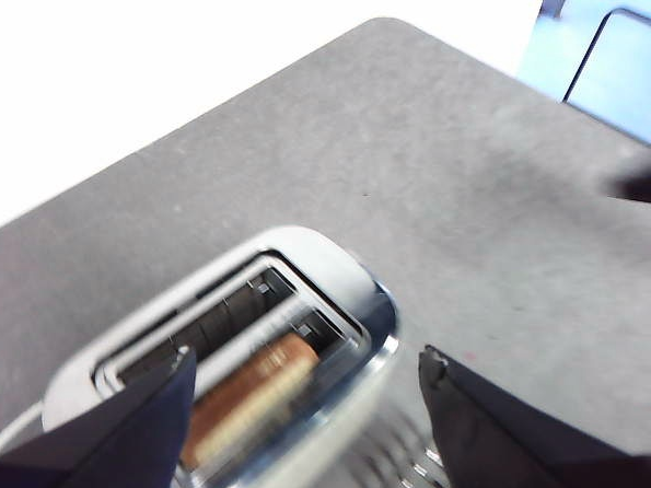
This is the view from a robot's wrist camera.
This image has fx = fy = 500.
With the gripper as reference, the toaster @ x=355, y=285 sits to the right.
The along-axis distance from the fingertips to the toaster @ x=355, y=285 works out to 25 centimetres.
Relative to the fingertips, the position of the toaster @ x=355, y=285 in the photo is higher.
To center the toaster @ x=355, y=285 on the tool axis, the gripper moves 4 centimetres right and 8 centimetres down.
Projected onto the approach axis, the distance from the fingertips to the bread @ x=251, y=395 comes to 13 centimetres.
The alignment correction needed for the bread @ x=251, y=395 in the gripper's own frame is 3 centimetres left and 11 centimetres down.
